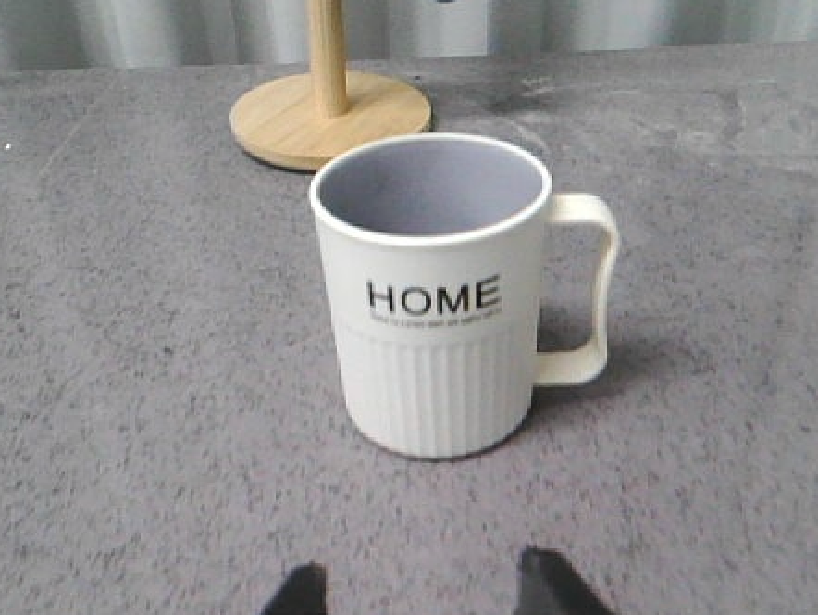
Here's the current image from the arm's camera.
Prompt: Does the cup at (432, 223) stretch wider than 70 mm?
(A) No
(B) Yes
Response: B

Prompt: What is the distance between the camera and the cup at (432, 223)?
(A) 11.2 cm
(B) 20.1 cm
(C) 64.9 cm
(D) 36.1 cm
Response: D

